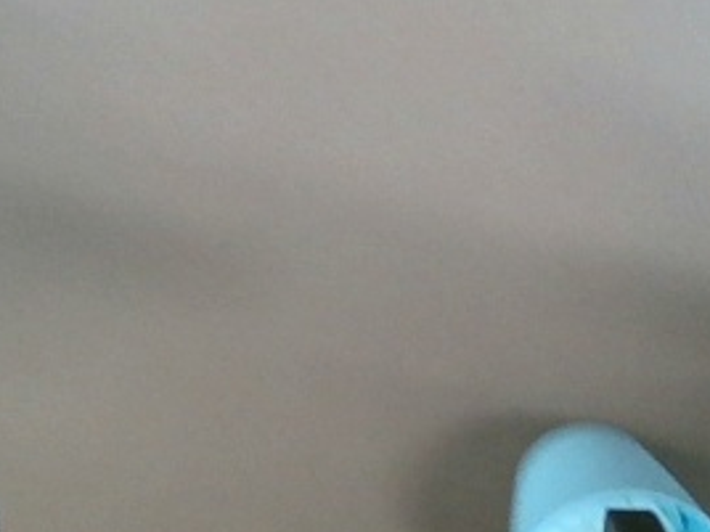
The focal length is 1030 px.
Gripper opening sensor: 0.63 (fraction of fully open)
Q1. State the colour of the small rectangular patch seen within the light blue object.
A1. The small rectangular patch is black.

Q2. Compute the depth of point (303, 408) in camera coordinates. Answer in cm. A rough figure will do. Format: JSON
A2. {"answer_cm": 42}

Q3. i need the depth for the blue cup at (557, 525)
Answer in cm. A rough figure will do. Format: JSON
A3. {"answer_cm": 34}

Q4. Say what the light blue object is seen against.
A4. a plain grayish-brown surface

Q5. Camera-to-spot at (358, 59) range (cm)? A rough figure will do. Format: JSON
A5. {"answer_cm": 38}

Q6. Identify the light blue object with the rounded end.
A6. a cup-like object

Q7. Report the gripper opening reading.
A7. The gripper opening reads 0.63 of fully open.

